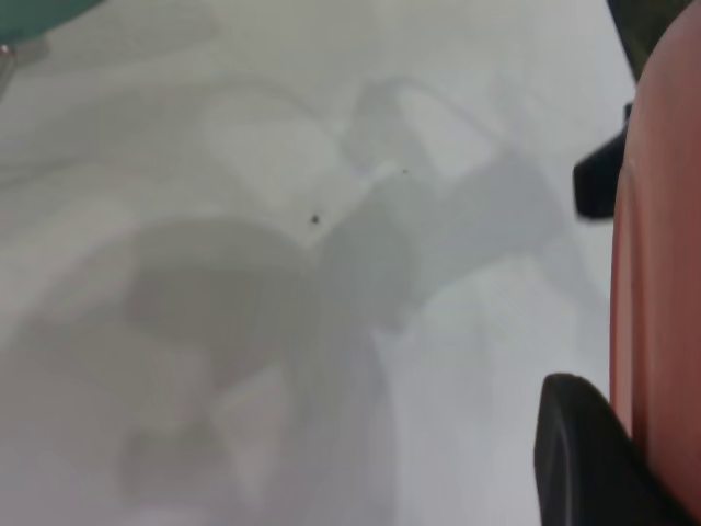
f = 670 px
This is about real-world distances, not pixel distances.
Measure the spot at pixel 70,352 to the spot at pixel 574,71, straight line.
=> About 48.6 centimetres
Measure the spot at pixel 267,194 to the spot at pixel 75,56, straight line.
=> About 9.7 centimetres
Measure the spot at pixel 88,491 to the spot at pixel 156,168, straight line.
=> About 12.7 centimetres
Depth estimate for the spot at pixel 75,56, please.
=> About 26.4 centimetres
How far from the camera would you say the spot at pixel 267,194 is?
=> About 31.5 centimetres
